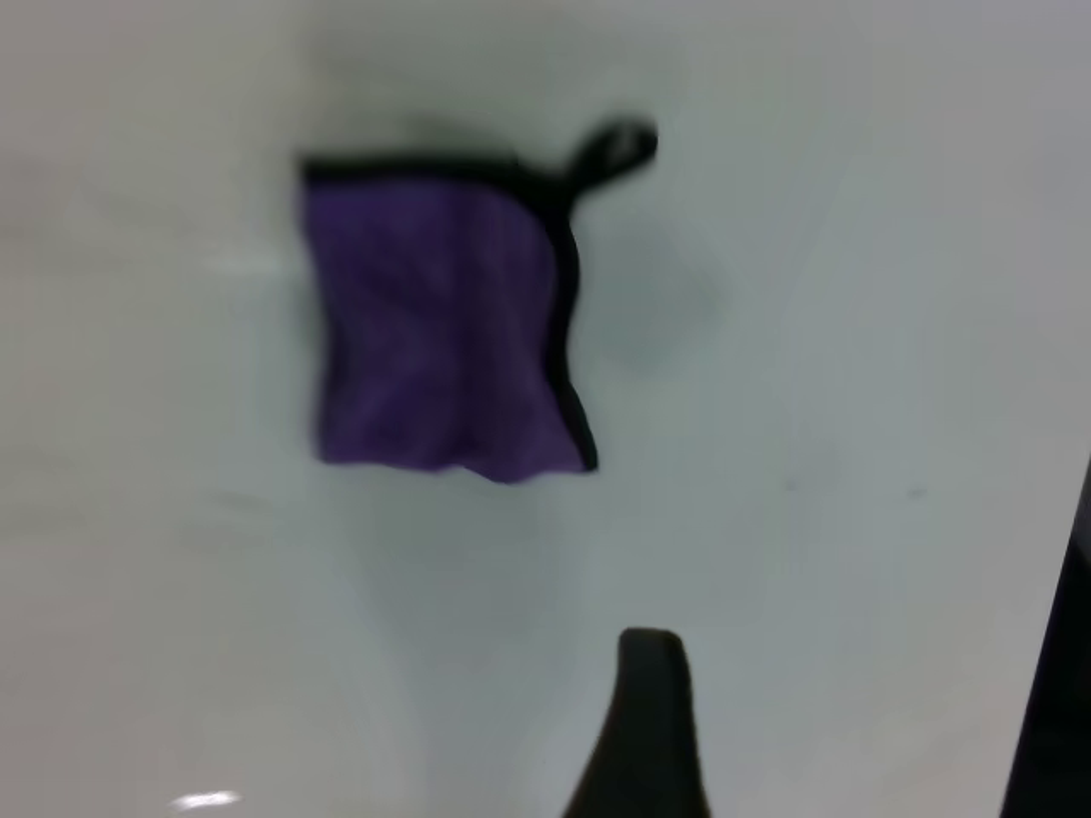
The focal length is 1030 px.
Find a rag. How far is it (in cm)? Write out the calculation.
Location: (445, 326)
Endpoints: (478, 158), (500, 481)
Size in pixels = sqrt((500 - 478)^2 + (481 - 158)^2) = 324 px
Physical size ≈ 12.5 cm
Depth = focal length * physical size / size in pixels = 1030 * 12.5 / 324 = 39.7 cm
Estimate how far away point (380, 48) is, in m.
0.372
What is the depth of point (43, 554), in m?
0.394
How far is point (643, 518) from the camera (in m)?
0.441
